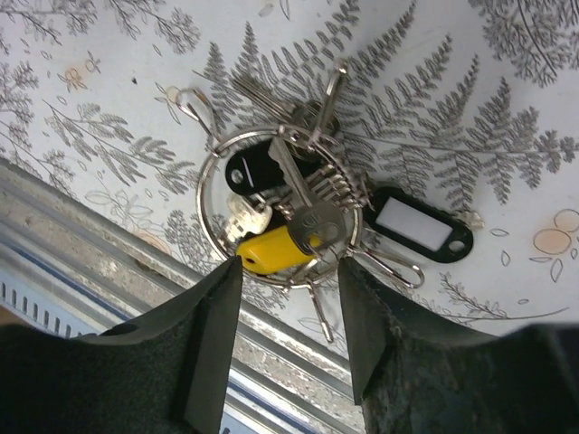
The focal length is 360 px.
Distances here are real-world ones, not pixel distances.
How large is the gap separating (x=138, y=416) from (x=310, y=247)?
106mm

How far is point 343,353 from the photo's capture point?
0.639 ft

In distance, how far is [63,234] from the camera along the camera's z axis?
0.771 feet

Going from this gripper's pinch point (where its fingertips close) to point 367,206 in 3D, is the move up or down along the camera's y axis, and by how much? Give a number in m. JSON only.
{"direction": "up", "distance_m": 0.025}

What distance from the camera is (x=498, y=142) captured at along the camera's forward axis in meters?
0.14

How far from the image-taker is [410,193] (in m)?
0.15

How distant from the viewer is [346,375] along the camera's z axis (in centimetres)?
20.0

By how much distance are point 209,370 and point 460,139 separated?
123 mm

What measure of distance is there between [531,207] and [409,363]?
0.11m

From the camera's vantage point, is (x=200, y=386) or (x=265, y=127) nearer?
(x=200, y=386)

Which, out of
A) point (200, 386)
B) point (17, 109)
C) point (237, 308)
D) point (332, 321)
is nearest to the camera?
point (200, 386)

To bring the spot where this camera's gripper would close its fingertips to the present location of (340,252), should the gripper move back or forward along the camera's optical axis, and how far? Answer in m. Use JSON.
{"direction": "forward", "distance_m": 0.020}

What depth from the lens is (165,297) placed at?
0.23 meters

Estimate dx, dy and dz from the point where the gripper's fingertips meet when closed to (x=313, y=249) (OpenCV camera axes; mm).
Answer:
(10, -6, 7)

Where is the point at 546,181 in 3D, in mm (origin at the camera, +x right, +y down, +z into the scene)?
(98, -15, 134)

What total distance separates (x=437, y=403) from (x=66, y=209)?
0.24 m

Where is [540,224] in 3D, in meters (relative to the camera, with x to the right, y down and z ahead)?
(0.099, 0.001, 0.140)

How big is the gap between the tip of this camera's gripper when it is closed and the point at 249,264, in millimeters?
43

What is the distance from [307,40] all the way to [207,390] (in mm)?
133

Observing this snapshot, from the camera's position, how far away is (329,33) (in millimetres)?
141

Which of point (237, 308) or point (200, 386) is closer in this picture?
point (200, 386)

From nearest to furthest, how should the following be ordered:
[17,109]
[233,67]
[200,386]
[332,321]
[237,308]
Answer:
[200,386] → [237,308] → [233,67] → [332,321] → [17,109]

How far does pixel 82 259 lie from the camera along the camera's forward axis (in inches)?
9.38

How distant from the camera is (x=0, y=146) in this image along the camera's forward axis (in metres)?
0.23

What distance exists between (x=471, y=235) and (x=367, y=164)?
0.173 ft

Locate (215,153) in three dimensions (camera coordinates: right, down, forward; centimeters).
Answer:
(-3.7, -3.3, 17.1)
